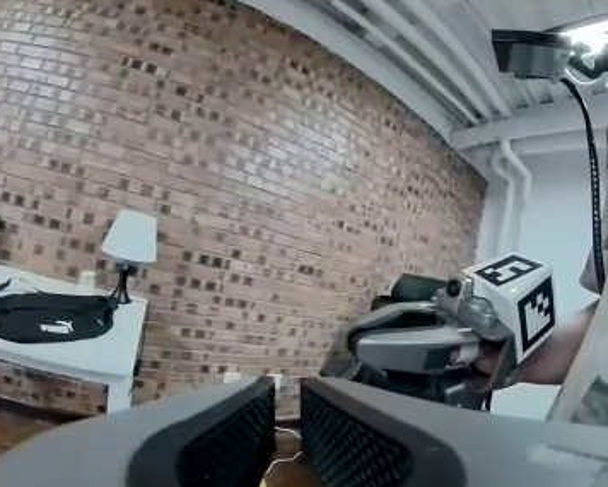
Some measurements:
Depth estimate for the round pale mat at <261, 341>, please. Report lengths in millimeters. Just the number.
round pale mat not visible
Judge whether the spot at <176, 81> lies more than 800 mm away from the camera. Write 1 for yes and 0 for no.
1
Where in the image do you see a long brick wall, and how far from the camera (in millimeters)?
<176, 113>, 1015 mm
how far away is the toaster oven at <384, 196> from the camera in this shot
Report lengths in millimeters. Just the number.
toaster oven not found
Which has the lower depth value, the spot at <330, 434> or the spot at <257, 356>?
spot at <330, 434>
